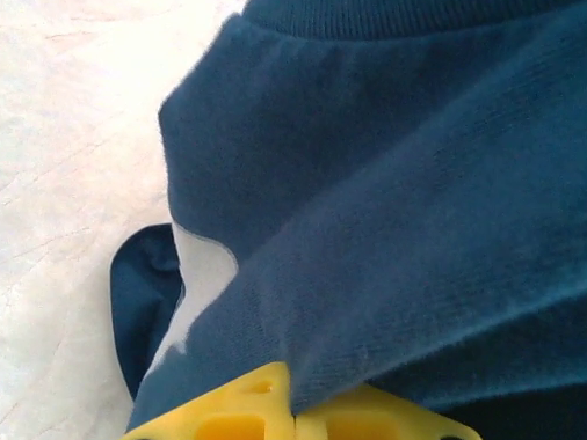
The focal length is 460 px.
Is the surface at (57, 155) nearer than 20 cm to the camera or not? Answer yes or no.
No
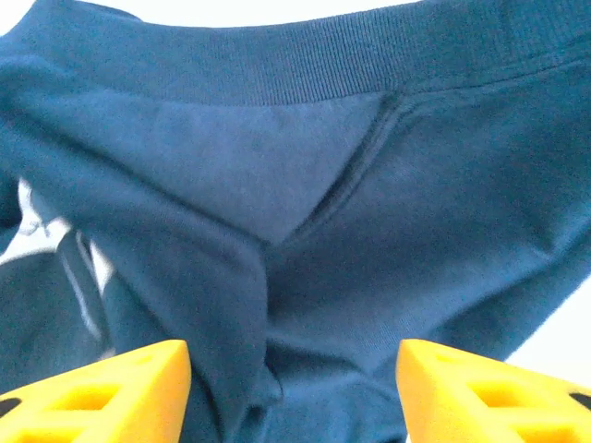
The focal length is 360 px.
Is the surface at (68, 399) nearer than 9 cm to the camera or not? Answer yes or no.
Yes
